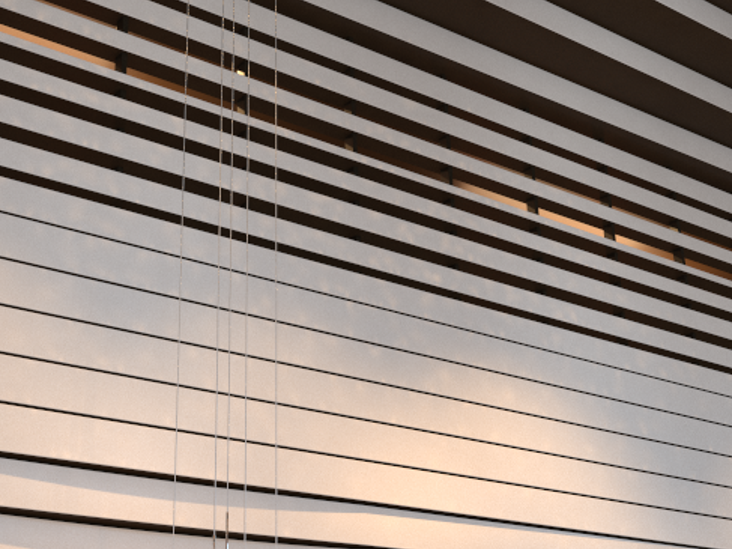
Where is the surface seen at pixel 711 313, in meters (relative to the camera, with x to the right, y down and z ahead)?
(2.04, 0.23, 7.70)

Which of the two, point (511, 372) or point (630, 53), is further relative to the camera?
point (630, 53)

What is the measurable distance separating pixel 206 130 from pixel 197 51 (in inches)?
19.8

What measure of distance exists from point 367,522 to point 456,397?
0.81m

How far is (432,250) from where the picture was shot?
6307 mm

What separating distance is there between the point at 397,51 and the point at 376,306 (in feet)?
4.81

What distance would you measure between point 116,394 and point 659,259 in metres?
3.57

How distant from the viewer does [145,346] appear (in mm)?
5175

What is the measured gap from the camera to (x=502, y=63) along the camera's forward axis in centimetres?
700

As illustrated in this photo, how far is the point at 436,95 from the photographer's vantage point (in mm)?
6788

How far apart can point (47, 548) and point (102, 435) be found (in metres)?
0.44

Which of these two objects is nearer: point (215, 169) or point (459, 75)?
point (215, 169)

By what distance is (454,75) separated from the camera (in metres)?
6.93

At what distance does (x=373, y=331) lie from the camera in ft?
19.4

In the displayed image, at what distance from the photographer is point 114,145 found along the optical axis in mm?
5402

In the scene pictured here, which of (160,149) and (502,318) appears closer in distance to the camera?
(160,149)

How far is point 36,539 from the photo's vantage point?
479 centimetres

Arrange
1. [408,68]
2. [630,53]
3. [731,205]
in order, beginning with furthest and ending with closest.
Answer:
[731,205] > [630,53] > [408,68]

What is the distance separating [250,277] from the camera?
5589mm

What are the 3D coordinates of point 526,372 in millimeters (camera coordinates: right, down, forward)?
(786, 477, 6422)

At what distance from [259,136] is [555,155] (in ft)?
6.32

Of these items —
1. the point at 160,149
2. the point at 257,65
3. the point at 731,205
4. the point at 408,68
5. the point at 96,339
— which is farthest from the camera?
the point at 731,205

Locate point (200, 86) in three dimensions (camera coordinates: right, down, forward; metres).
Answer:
(-0.72, -0.83, 5.96)
